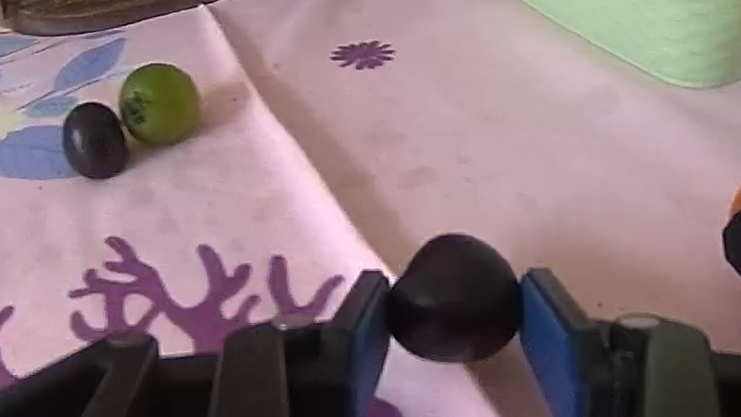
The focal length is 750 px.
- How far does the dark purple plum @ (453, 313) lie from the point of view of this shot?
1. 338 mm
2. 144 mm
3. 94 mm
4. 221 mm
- 2.
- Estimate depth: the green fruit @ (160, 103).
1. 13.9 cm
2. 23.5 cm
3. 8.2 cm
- 2.
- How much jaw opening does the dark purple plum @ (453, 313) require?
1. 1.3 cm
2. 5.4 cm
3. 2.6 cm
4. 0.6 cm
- 3.
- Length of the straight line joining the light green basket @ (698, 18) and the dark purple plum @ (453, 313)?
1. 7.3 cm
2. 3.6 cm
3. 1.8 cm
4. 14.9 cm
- 4.
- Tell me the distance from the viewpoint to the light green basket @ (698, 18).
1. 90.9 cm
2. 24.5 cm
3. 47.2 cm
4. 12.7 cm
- 2.
